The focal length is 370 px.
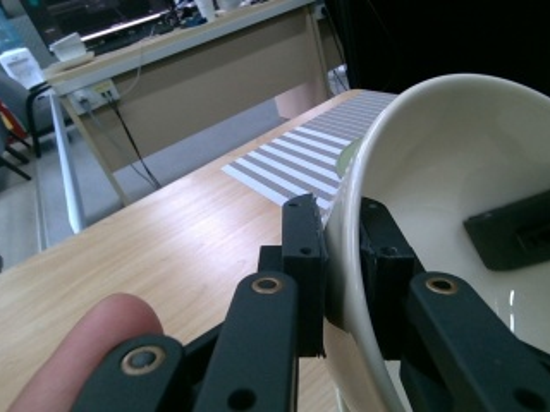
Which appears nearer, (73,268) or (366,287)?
(366,287)

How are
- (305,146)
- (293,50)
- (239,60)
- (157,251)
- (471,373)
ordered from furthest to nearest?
1. (293,50)
2. (239,60)
3. (305,146)
4. (157,251)
5. (471,373)

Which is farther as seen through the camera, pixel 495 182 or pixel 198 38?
pixel 198 38

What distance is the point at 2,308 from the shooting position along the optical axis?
0.424 metres

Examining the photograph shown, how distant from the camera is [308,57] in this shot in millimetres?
1933

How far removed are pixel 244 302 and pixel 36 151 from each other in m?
3.917

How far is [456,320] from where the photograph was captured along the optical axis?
5.8cm

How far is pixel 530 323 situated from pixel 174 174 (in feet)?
7.499

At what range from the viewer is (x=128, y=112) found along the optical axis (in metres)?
1.555

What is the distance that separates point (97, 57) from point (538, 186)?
1.753 meters

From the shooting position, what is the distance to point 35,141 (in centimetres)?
341.6

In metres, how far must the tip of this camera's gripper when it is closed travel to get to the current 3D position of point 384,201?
0.032

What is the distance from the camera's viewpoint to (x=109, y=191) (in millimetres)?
2069

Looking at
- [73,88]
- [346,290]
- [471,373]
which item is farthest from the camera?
[73,88]

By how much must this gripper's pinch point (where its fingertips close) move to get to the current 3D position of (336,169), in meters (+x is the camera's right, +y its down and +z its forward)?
(0.058, -0.053, 0.341)

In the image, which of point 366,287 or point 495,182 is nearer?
point 366,287

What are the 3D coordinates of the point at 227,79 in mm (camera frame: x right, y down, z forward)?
(-215, -584, 1741)

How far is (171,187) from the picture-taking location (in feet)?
1.810

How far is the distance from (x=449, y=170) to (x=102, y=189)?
2.225 m

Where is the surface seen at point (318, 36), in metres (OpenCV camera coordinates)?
(0.225, -0.862, 1.883)

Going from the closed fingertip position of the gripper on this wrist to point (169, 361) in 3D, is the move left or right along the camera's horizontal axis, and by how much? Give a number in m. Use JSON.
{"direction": "left", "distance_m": 0.033}

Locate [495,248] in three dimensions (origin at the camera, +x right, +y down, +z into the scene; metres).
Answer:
(0.082, 0.016, 0.132)

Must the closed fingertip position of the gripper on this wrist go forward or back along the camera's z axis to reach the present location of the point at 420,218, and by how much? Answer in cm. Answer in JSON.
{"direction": "forward", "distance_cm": 3.0}

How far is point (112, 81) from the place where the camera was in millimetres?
1488

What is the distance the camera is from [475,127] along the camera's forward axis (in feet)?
0.387

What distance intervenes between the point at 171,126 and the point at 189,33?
39.4 centimetres

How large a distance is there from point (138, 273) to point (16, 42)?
160.63 inches
